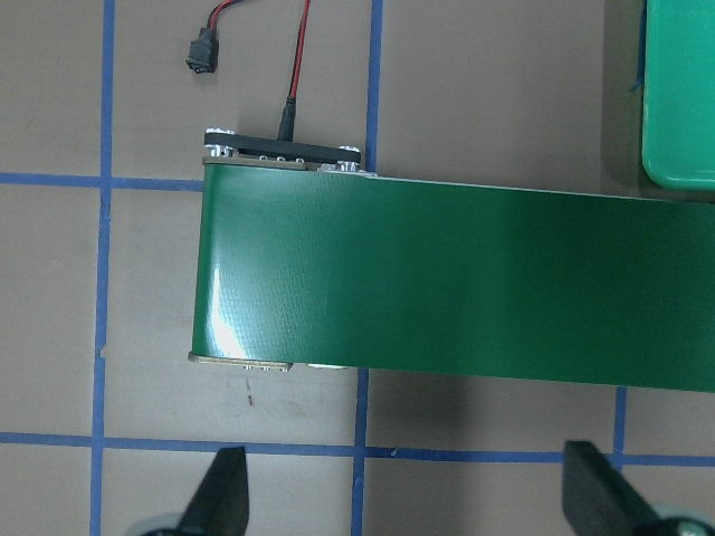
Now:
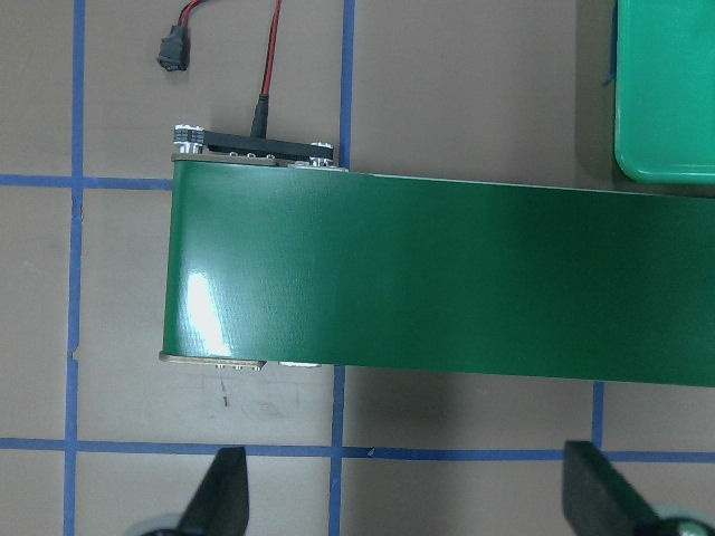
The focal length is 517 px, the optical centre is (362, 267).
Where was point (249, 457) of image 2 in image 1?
[271, 456]
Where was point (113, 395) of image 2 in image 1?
[139, 393]
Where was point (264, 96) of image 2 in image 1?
[291, 99]
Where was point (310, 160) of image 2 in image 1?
[338, 164]
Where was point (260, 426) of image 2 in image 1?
[284, 425]
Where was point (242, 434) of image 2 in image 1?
[267, 433]
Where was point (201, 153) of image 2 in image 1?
[232, 156]
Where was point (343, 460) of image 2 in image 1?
[366, 460]
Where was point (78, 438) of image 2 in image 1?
[105, 435]
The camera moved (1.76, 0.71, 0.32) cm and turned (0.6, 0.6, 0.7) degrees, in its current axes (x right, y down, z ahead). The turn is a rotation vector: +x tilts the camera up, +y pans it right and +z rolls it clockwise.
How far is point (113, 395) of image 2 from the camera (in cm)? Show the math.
Same point in image 1: (139, 393)
Lens distortion: small
Corrected for the turn = (139, 393) rotated by (-0.6, -0.6, -0.7) degrees = (134, 402)
Disparity in x = 134 - 113 = 21 px
Pixels from centre = 134 - 362 = -228 px
Depth = (focal length * move right - pixels from centre * move ahead) / disparity = (517 * 1.76 - (-228) * 0.32) / 21 = (909.92 - (-72.96)) / 21 = 982.88 / 21 = 46.8 cm
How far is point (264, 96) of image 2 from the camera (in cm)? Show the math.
Same point in image 1: (291, 99)
Lens distortion: small
Corrected for the turn = (291, 99) rotated by (-0.6, -0.6, -0.7) degrees = (284, 106)
Disparity in x = 284 - 264 = 20 px
Pixels from centre = 284 - 362 = -78 px
Depth = (focal length * move right - pixels from centre * move ahead) / disparity = (517 * 1.76 - (-78) * 0.32) / 20 = (909.92 - (-24.96)) / 20 = 934.88 / 20 = 46.7 cm
